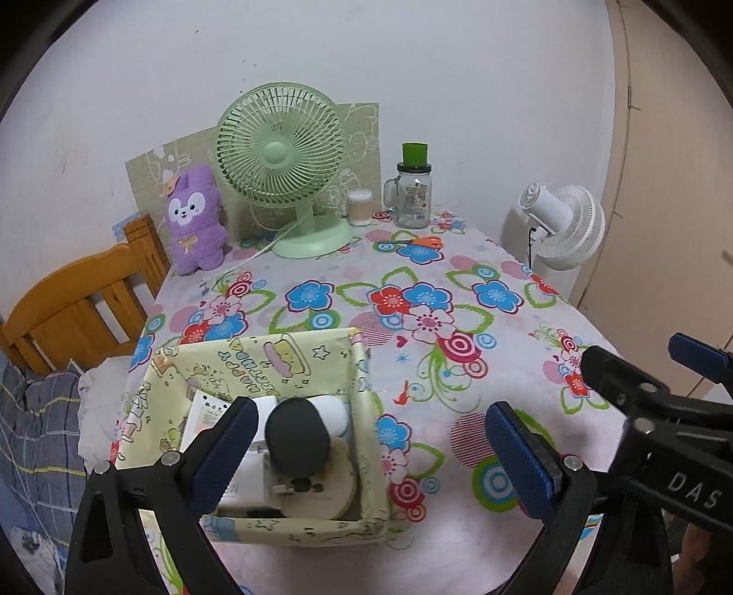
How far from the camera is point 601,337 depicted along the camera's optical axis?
325 millimetres

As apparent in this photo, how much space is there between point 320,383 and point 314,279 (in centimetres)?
24.7

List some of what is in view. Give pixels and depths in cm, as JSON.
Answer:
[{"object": "dark grey rounded cylinder", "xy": [298, 435], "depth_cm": 20.7}, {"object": "flower-patterned tablecloth", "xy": [458, 284], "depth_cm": 43.2}, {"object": "round cream-coloured disc", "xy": [339, 485], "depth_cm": 19.3}, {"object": "pale yellow cartoon-printed open box", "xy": [358, 366], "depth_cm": 19.7}, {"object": "white carton", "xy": [202, 419], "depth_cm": 22.2}]

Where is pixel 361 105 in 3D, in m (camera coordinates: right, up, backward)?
(-0.017, 0.486, -0.501)

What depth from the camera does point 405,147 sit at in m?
0.488

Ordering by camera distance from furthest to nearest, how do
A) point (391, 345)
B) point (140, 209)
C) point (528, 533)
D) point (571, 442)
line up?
point (140, 209) → point (391, 345) → point (571, 442) → point (528, 533)

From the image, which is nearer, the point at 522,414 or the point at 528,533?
the point at 528,533

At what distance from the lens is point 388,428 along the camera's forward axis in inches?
10.28

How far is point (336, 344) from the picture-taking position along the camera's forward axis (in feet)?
0.752

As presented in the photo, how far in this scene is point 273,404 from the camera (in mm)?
246

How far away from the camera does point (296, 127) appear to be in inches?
12.99

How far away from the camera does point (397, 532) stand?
183 millimetres

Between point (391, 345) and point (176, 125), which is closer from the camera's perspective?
point (391, 345)

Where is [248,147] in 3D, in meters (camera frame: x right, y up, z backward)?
(-0.182, 0.260, -0.336)

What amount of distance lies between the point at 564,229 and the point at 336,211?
0.660 metres

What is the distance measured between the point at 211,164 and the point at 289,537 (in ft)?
2.142

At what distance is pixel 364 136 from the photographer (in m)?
0.553

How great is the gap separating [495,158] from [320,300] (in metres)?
0.686
